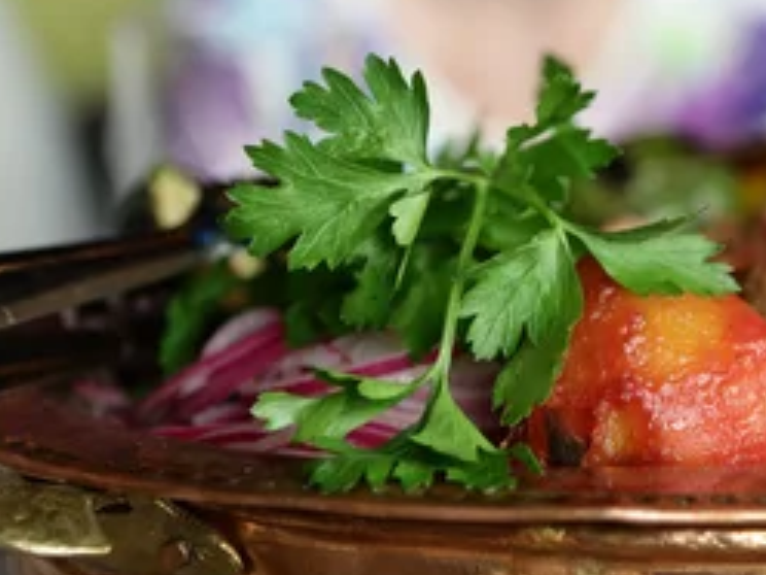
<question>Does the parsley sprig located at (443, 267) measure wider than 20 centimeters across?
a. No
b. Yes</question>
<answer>a</answer>
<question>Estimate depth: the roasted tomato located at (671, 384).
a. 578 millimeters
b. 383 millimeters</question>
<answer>a</answer>
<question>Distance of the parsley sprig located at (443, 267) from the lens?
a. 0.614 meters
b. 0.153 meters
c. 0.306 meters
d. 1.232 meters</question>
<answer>a</answer>
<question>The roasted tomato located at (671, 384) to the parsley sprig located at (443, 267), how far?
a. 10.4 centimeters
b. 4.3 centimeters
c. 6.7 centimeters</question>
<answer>c</answer>
